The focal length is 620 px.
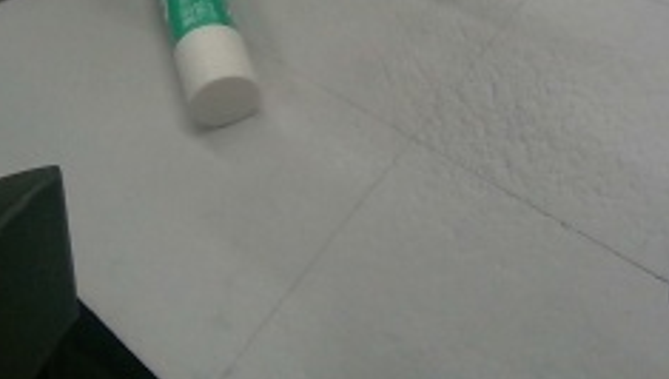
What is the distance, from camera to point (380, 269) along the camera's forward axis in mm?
191

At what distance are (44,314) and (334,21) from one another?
0.18m

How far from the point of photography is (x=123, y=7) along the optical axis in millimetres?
262

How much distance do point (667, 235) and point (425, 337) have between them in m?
0.08

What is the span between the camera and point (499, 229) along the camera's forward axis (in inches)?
7.49

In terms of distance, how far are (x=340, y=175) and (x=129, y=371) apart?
3.56 inches

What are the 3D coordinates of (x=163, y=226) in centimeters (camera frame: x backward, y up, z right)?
(-21.0, -1.2, -5.8)

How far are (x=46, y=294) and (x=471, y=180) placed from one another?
142 millimetres

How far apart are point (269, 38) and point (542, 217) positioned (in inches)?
4.81

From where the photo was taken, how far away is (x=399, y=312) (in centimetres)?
18.5

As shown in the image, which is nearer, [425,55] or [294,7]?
[425,55]

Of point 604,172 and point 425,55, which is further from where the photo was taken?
point 425,55

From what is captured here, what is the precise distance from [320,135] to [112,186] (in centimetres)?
7.8

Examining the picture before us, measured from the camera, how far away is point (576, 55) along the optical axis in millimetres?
213

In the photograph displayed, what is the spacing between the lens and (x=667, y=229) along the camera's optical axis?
0.18m

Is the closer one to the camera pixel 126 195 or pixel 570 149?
pixel 570 149

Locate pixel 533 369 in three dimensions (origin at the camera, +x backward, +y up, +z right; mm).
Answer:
(-172, -48, 54)

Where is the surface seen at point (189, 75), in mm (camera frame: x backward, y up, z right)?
(-208, 39, -50)

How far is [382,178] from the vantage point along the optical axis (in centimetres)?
20.5

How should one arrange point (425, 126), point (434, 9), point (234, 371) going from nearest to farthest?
point (234, 371) → point (425, 126) → point (434, 9)

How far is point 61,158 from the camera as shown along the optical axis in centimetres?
23.1

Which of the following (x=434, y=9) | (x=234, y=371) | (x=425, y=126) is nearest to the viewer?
(x=234, y=371)

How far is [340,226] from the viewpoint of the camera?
0.20 m
